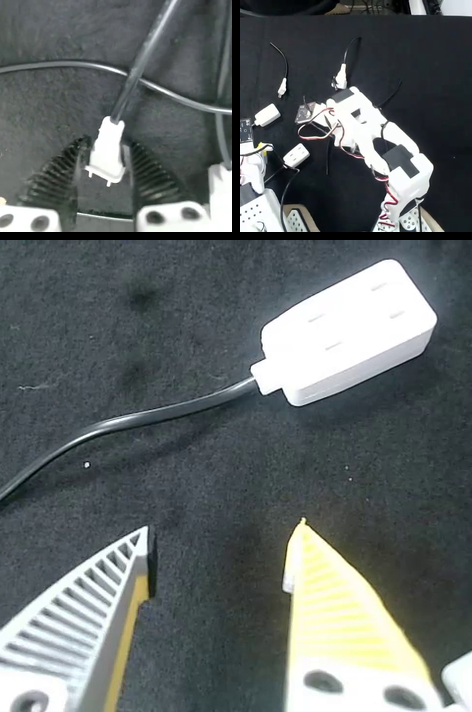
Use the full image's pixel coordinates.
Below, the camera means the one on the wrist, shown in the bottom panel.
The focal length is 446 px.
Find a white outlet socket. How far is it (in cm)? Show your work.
Pixel: (347, 329)
Opposite edges: (317, 293), (362, 380)
Apparent size = sqrt((362 - 317)**2 + (380 - 293)**2) = 98 px
Real size ~ 3.3 cm
Depth = focal length * real size / apparent size = 446 * 3.3 / 98 = 15.0 cm
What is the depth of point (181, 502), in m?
0.165
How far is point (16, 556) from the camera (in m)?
0.175
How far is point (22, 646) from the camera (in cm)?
8.5
